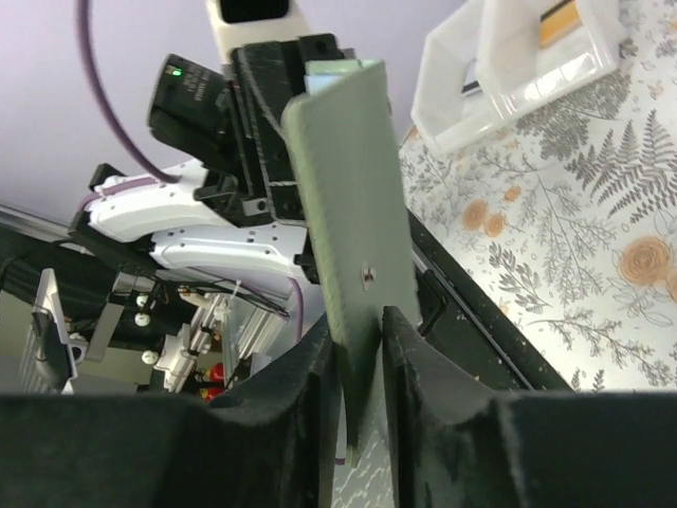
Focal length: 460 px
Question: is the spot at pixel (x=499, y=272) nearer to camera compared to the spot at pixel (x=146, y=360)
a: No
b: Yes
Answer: b

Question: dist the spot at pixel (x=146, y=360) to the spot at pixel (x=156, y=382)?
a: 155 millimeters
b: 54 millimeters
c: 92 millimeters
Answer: a

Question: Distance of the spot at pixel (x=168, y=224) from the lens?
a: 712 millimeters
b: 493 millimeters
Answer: b

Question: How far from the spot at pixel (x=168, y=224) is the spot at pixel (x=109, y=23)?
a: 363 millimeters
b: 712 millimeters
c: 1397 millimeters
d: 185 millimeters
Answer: a

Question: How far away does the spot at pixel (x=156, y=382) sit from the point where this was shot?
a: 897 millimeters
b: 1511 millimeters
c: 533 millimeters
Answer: b

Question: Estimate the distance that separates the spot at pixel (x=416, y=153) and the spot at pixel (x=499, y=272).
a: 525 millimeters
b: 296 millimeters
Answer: b

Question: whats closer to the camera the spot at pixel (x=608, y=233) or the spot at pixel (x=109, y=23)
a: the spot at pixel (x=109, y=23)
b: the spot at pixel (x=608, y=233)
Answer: b

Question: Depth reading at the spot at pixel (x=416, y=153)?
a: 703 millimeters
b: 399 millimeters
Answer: a

